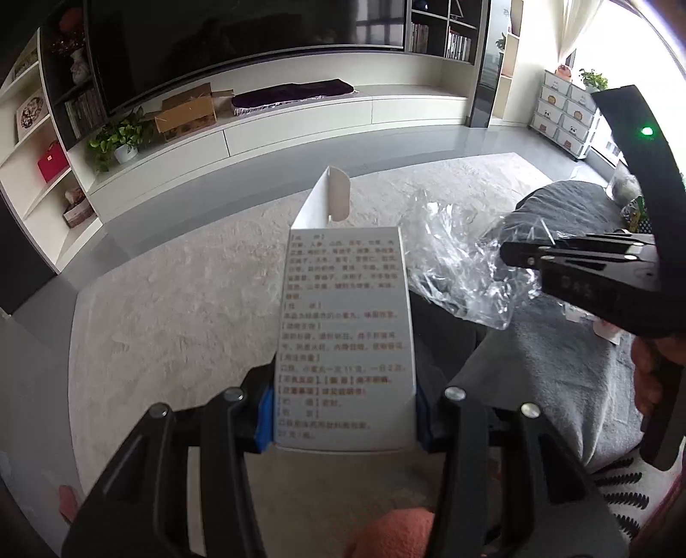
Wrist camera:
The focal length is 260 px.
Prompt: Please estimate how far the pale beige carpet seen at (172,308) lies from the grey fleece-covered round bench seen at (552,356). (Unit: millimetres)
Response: roughly 936 millimetres

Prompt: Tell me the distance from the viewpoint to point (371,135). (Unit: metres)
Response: roughly 1.451 metres

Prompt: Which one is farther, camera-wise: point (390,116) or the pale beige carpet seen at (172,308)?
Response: point (390,116)

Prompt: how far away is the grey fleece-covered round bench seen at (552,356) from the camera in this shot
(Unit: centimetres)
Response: roughly 21.5 centimetres

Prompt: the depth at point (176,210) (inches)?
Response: roughly 41.2 inches

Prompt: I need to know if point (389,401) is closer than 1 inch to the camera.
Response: no

